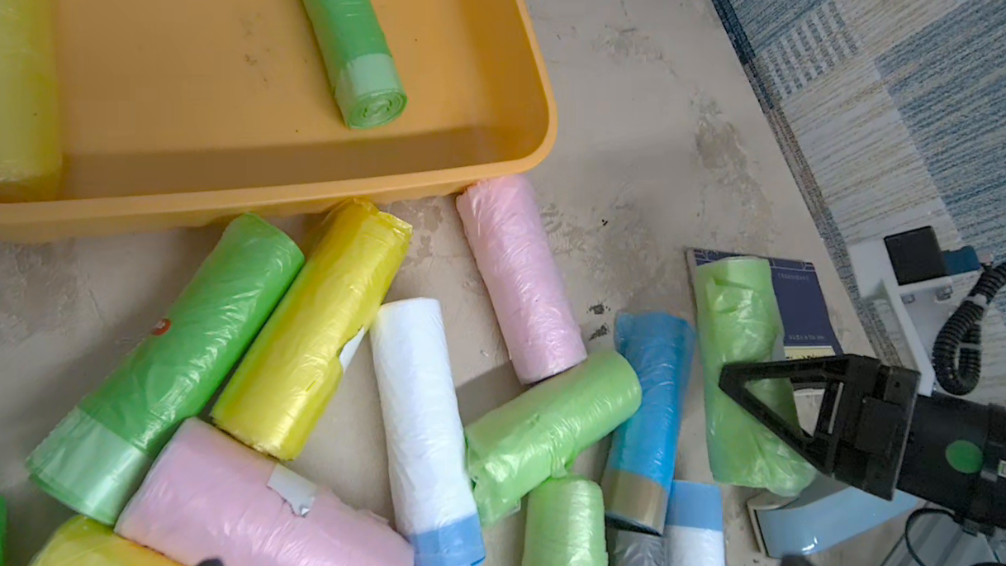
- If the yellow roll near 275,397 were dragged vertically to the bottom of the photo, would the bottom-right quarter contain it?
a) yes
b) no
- b) no
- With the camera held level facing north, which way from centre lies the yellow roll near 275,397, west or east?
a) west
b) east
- a) west
